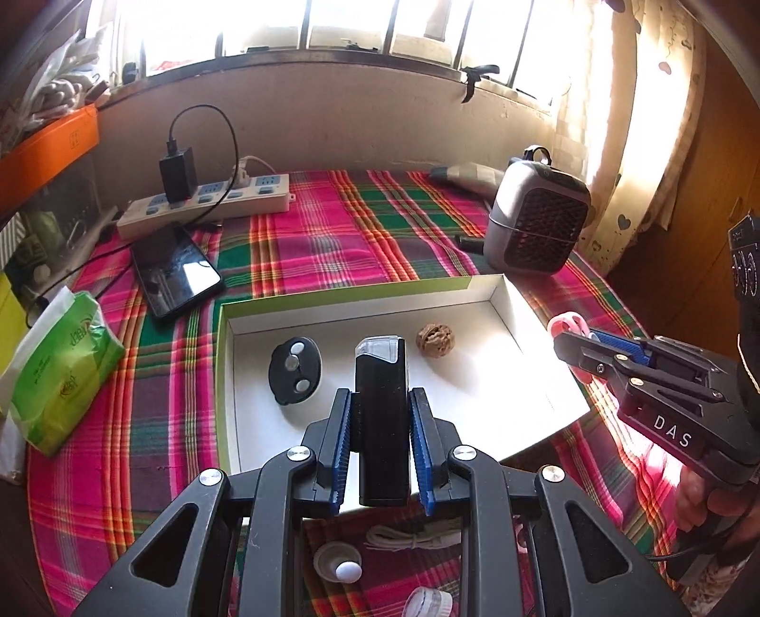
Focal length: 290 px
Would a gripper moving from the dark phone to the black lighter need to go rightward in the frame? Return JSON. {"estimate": "yes"}
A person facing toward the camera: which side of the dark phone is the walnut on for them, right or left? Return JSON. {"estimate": "left"}
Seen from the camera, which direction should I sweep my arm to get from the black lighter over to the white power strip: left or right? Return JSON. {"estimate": "left"}
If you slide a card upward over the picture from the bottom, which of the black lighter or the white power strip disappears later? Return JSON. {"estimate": "the white power strip"}
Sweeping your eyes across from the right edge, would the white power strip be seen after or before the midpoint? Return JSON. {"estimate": "after"}
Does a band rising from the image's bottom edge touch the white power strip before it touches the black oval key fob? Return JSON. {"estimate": "no"}
